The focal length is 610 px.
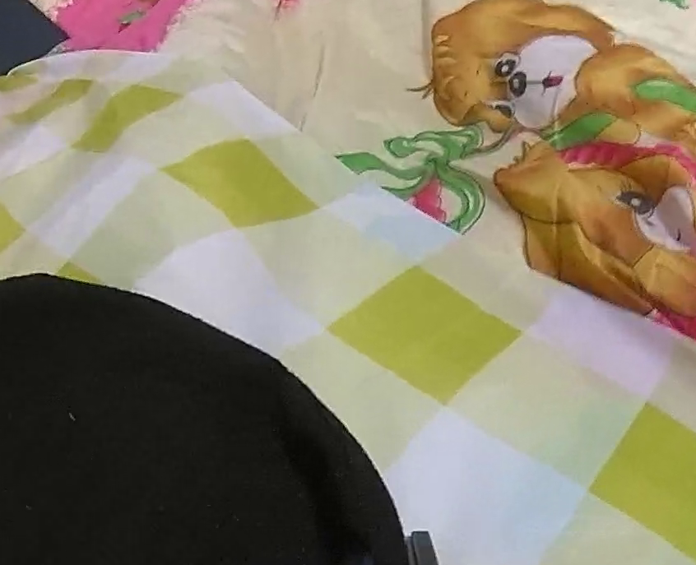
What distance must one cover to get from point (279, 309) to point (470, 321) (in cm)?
7.2

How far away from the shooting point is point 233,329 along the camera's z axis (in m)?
0.200

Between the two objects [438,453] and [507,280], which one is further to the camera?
[507,280]

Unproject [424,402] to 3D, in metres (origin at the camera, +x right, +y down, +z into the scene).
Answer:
(0.025, 0.040, 0.199)

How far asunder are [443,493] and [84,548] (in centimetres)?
10.3

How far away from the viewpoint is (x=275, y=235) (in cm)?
24.6

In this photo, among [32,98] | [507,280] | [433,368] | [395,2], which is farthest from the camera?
[395,2]

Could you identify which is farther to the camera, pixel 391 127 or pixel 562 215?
pixel 391 127

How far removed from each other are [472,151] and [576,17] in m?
0.167

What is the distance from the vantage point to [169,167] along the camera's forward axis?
264mm

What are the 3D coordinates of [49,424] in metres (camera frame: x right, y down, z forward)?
(-0.076, 0.033, 0.138)

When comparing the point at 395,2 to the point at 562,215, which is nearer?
the point at 562,215

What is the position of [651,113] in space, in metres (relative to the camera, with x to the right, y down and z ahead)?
(0.170, -0.105, 0.313)

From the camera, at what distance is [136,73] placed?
0.364 meters

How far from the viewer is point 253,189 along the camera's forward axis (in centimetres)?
26.4

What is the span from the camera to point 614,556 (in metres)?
0.150

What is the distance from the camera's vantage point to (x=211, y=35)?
1.297 ft

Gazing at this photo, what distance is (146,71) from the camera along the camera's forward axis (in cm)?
36.3

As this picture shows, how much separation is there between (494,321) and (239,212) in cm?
11.0

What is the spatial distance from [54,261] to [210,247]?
0.243 feet

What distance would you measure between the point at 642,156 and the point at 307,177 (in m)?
0.171

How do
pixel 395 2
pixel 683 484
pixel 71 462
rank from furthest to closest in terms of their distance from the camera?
1. pixel 395 2
2. pixel 683 484
3. pixel 71 462

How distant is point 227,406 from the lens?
0.484 ft
